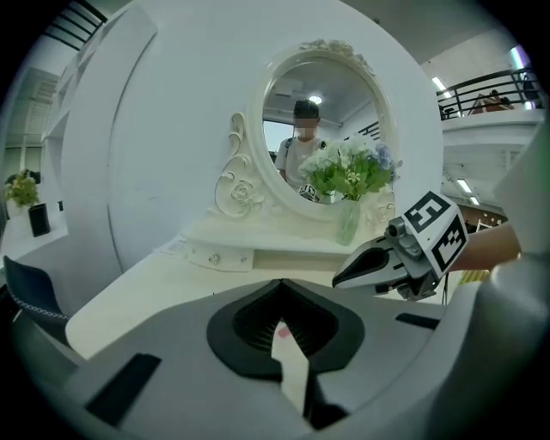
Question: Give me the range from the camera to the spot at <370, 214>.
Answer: 16.2 inches

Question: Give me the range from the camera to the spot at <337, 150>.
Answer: 9.8 inches

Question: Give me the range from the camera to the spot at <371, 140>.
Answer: 8.6 inches

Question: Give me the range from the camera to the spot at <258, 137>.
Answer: 12.6 inches

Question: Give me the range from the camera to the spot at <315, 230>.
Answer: 16.2 inches

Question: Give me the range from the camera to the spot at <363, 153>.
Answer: 9.0 inches

